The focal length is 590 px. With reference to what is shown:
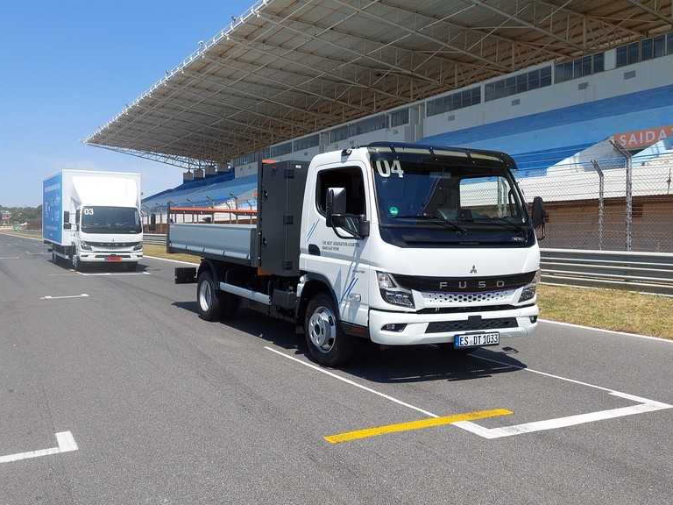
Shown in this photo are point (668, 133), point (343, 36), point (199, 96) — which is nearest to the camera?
point (668, 133)

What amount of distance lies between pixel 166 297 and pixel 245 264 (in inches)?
216

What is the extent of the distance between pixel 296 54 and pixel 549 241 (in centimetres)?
2027

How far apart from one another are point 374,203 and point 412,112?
3311 cm

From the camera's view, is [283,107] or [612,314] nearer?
[612,314]

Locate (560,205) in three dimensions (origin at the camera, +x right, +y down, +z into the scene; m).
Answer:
(7.66, -1.60, 20.07)

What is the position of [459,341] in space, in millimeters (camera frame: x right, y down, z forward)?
(1225, 886, 5841)

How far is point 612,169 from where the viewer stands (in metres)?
18.7

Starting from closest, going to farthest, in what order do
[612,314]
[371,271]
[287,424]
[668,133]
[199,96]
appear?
[287,424]
[371,271]
[612,314]
[668,133]
[199,96]

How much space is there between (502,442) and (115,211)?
18.5 m

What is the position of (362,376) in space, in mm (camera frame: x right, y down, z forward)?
(276, 1328, 6281)

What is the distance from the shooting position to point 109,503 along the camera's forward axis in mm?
3372

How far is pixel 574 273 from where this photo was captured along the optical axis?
12.9 m

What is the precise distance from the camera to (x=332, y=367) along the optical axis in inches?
260

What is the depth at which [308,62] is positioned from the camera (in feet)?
114

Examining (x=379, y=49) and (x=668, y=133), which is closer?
(x=668, y=133)

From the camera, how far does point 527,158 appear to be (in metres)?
26.6

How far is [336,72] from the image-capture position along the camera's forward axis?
36.8m

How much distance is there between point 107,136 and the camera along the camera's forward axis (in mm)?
62074

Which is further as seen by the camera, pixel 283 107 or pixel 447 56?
pixel 283 107

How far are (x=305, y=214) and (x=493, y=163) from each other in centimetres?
230

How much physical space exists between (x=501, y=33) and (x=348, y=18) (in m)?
8.28

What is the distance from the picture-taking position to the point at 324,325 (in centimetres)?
666
